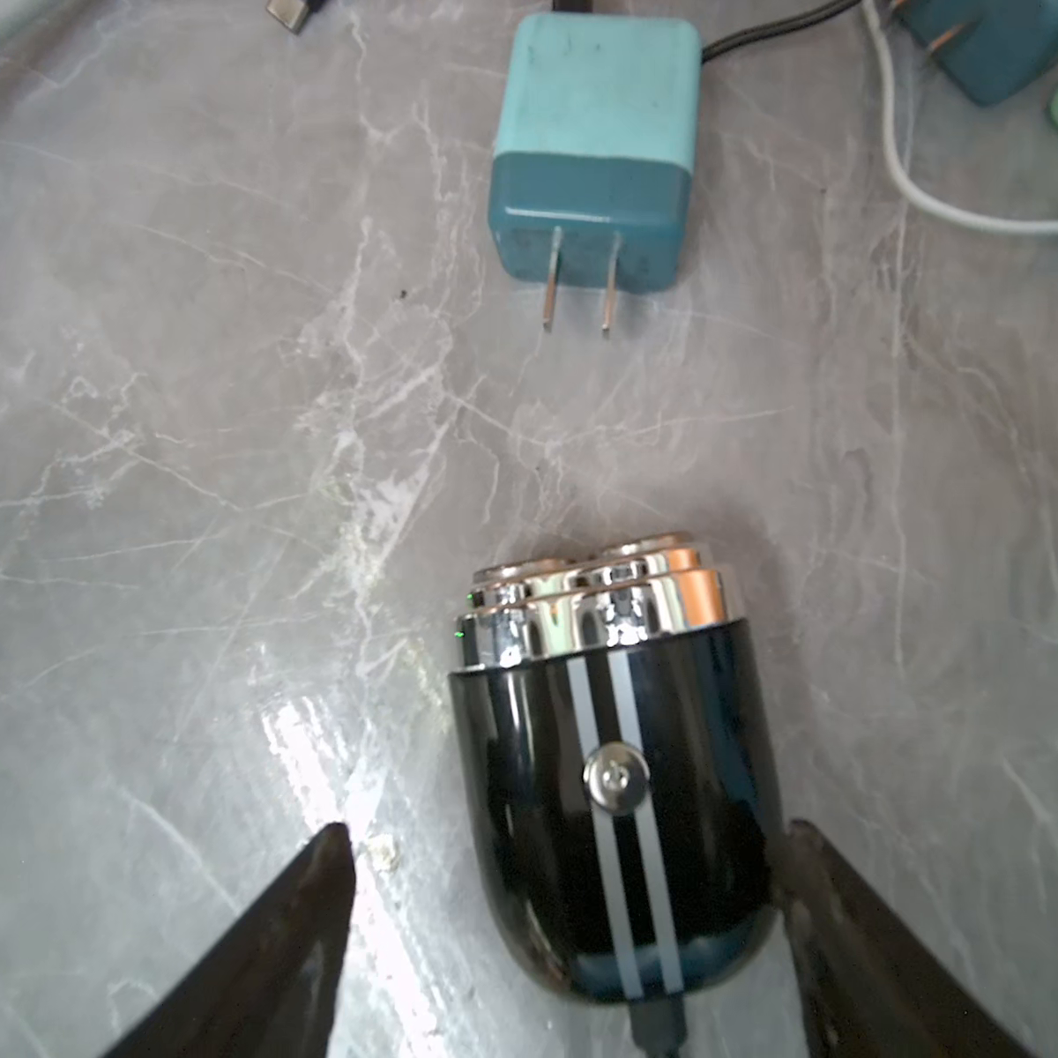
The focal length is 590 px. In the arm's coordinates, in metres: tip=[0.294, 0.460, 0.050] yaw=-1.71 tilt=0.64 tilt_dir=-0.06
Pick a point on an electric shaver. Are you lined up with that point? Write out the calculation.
Electric shaver: at (618, 778)
Where the gripper would land if lowered straight down: (569, 855)
Error right in the picture ≈ 0.009 m
Error up in the picture ≈ 0.011 m
Picture right, in the arm's axes = (cos(yaw), sin(yaw)) = (cos(-1.71), sin(-1.71)) = (-0.139, -0.990)
Picture up, in the arm's axes = (-sin(yaw), cos(yaw)) = (0.990, -0.139)
Move = error right × picture right + error up × picture up = 0.009 × (-0.139, -0.990) + 0.011 × (0.990, -0.139) = (0.010, -0.010) m
New position = tip + move = (0.294, 0.460) + (0.010, -0.010) = (0.304, 0.450) m
Length of the move = √(0.010² + (-0.010)²) = 0.014 m
Lined up (within 0.02 m)? 0.014 < 0.02, so yes
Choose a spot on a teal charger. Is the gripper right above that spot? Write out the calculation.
Teal charger: at (594, 137)
Where the gripper would land if lowered straight down: (569, 855)
Error right in the picture ≈ 0.004 m
Error up in the picture ≈ 0.124 m
Picture right, in the arm's axes = (cos(yaw), sin(yaw)) = (cos(-1.71), sin(-1.71)) = (-0.139, -0.990)
Picture up, in the arm's axes = (-sin(yaw), cos(yaw)) = (0.990, -0.139)
Move = error right × picture right + error up × picture up = 0.004 × (-0.139, -0.990) + 0.124 × (0.990, -0.139) = (0.122, -0.021) m
New position = tip + move = (0.294, 0.460) + (0.122, -0.021) = (0.416, 0.439) m
Length of the move = √(0.122² + (-0.021)²) = 0.124 m
Lined up (within 0.02 m)? 0.124 ≥ 0.02, so no
